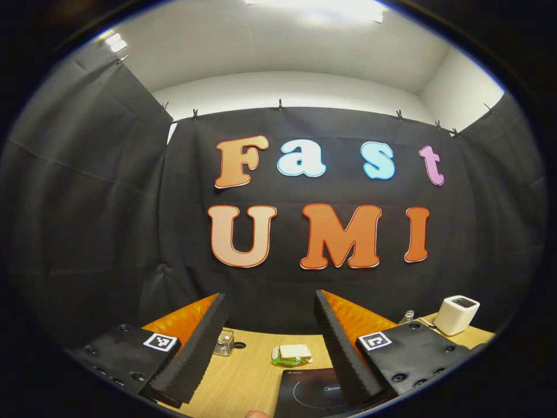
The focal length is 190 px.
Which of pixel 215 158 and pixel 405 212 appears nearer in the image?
pixel 405 212

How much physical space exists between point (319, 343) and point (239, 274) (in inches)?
19.39

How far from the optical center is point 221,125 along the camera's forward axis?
0.923m

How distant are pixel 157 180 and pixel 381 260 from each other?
1111mm

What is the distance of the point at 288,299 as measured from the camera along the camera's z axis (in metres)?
0.692

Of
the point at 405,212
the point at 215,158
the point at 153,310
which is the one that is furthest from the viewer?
the point at 215,158

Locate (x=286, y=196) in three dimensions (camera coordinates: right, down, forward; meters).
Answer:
(0.033, -0.059, 0.772)

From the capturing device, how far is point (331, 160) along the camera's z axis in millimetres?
795

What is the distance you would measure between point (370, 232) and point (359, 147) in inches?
18.07

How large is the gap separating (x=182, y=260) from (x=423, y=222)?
115.3cm

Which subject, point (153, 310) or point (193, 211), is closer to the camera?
point (153, 310)

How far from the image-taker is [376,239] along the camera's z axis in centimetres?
69.0

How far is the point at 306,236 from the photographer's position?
0.726 meters

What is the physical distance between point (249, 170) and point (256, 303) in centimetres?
67.9

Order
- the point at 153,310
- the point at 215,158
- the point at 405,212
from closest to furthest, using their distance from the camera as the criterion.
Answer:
the point at 153,310, the point at 405,212, the point at 215,158

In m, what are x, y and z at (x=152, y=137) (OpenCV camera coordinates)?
(-0.656, -0.432, 0.746)

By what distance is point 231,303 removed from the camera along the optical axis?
72.2cm

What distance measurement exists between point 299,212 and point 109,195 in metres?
0.758

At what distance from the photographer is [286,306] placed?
68.9cm

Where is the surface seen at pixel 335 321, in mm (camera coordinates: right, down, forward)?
(36, 77, 89)

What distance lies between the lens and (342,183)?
0.762 metres

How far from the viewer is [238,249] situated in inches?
29.71

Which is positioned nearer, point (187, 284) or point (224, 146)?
point (187, 284)
